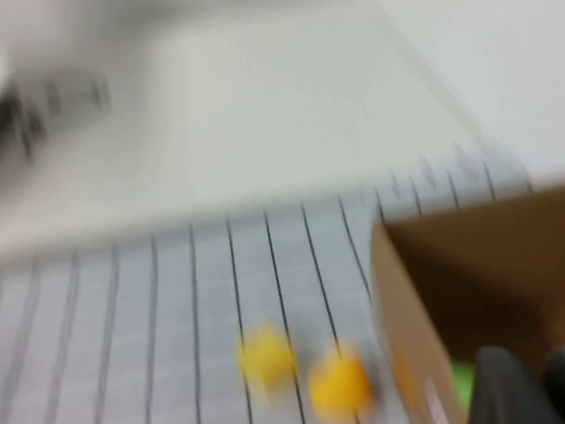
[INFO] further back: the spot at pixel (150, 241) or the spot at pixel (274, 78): The spot at pixel (274, 78)
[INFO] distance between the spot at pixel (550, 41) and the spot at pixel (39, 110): 28.1 inches
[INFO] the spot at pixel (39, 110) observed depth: 36.3 inches
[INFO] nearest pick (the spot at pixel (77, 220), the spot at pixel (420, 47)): The spot at pixel (77, 220)
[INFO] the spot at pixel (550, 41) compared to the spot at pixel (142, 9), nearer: The spot at pixel (550, 41)
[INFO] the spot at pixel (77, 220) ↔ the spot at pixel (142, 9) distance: 23.5 inches
